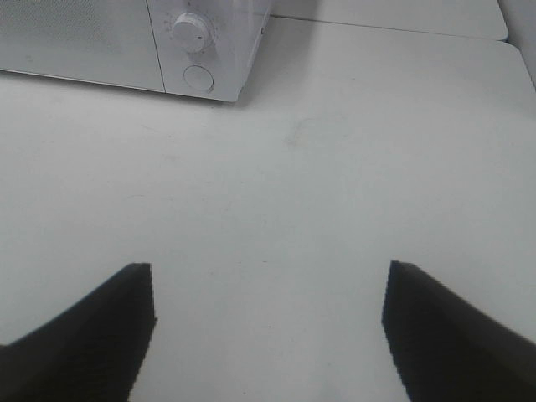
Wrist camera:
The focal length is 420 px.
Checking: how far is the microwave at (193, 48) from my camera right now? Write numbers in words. Forty-five centimetres
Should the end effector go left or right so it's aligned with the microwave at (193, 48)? Left
